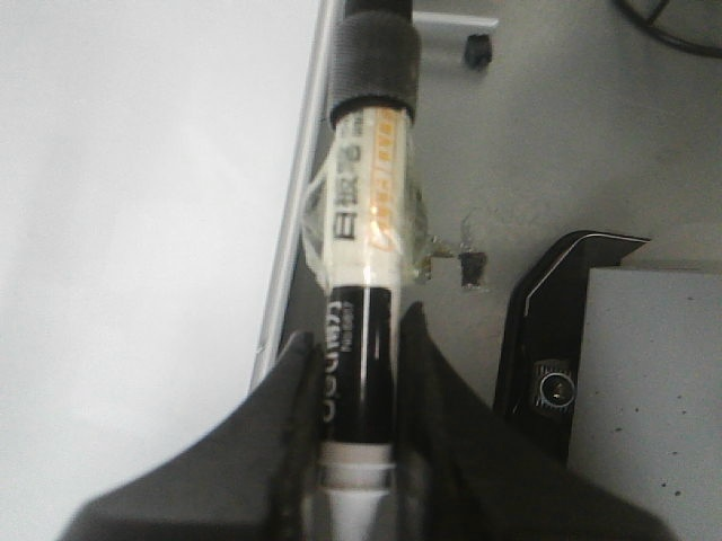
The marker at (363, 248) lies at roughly 115 mm from the camera.
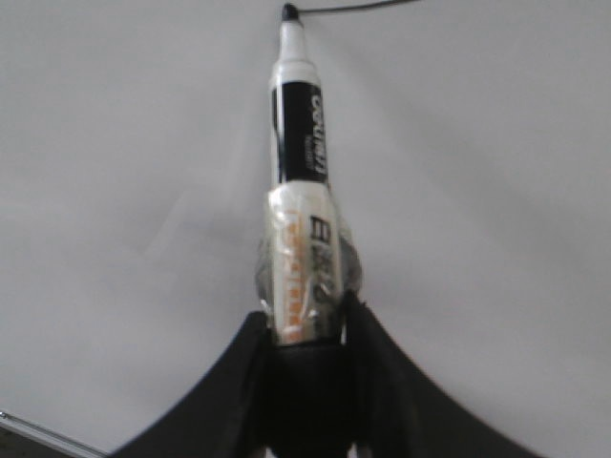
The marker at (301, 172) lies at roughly 119 mm from the camera.
